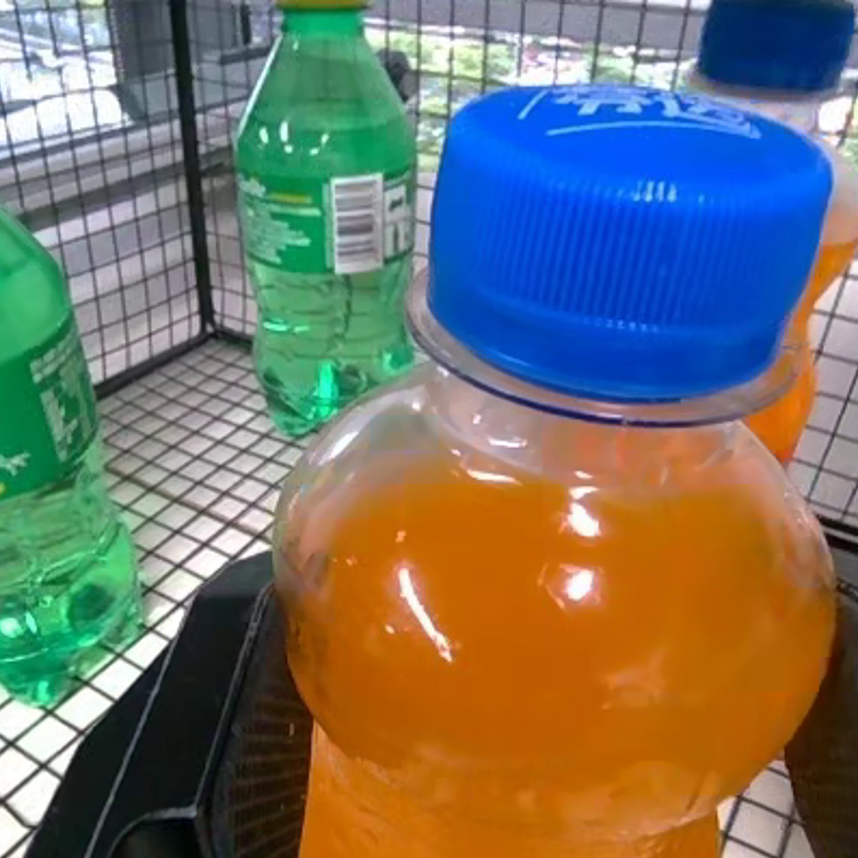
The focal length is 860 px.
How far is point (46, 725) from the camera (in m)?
0.230
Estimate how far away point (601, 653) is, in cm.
6.8
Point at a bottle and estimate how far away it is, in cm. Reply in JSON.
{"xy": [556, 627], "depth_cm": 6.8}
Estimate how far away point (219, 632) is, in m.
0.075
